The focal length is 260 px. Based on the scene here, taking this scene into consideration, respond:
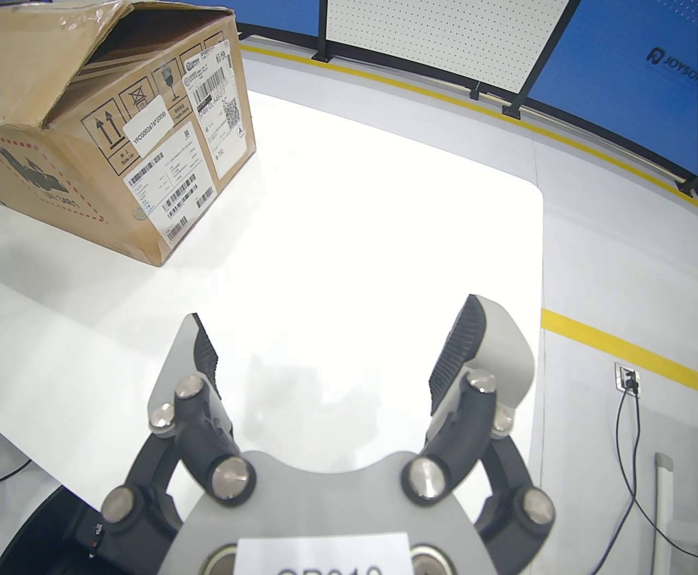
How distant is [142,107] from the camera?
8.10 inches

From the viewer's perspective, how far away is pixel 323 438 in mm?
226

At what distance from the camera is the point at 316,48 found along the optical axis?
6.562 feet

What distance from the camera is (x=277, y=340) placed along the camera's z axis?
0.854ft

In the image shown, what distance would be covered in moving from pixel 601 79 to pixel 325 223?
2.456m

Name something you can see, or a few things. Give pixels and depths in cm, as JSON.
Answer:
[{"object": "box", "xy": [120, 126], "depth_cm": 19.6}]

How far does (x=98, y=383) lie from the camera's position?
23.0 centimetres

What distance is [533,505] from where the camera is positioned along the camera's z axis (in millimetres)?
60

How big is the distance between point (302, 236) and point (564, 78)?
7.965ft

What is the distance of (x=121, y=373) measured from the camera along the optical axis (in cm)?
23.6

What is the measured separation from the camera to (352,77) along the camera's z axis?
1.879 meters

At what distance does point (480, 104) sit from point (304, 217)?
230.5cm

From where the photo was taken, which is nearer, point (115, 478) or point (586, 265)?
point (115, 478)

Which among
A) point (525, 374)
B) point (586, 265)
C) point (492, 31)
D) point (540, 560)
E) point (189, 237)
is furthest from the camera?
point (492, 31)

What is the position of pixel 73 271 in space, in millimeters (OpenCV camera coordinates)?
(-293, -20, 276)

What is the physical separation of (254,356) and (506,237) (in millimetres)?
349

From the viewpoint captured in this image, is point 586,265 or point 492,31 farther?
point 492,31

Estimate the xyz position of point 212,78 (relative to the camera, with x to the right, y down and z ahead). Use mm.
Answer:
(-134, -224, 260)
